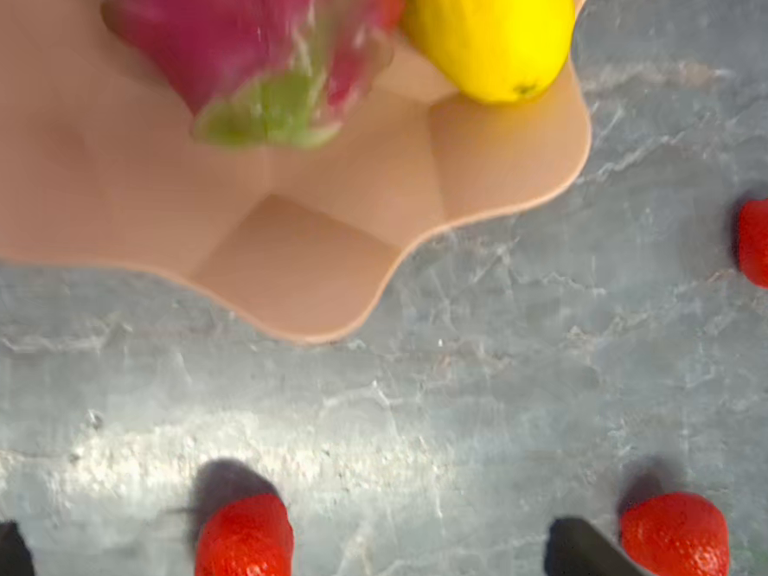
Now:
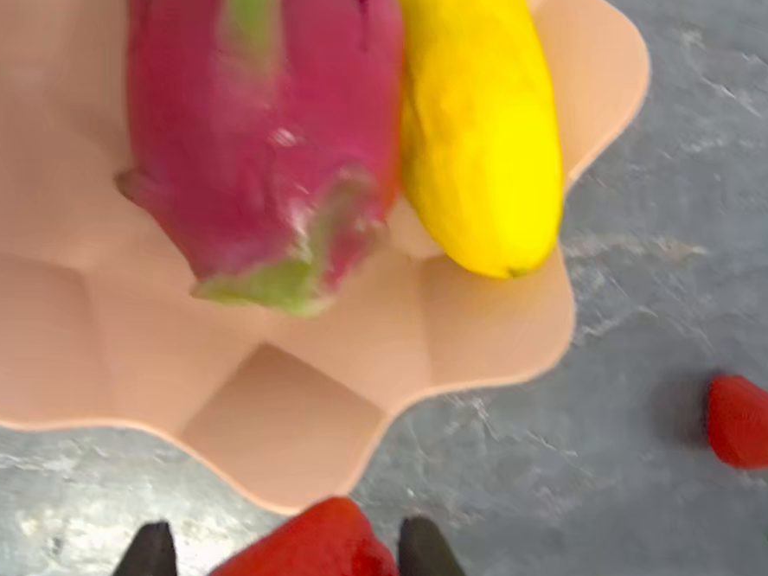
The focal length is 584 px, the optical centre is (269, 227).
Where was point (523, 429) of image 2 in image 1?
[550, 271]
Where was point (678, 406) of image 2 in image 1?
[707, 236]
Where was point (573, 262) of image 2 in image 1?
[591, 95]
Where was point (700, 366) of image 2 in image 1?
[728, 193]
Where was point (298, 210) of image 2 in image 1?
[294, 14]
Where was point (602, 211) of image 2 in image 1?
[617, 39]
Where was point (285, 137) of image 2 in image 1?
out of view
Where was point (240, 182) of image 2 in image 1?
out of view
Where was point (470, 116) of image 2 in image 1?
out of view
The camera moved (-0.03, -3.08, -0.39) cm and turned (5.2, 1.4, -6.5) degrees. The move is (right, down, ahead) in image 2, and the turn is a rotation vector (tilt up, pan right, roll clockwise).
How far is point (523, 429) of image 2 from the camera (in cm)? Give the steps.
Match in image 1: (550, 271)
Lens distortion: small, but non-square pixels can throw off triangulation
Depth ~ 27.3 cm
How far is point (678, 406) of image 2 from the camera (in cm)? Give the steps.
Match in image 1: (707, 236)
Lens distortion: small, but non-square pixels can throw off triangulation
Depth ~ 29.8 cm
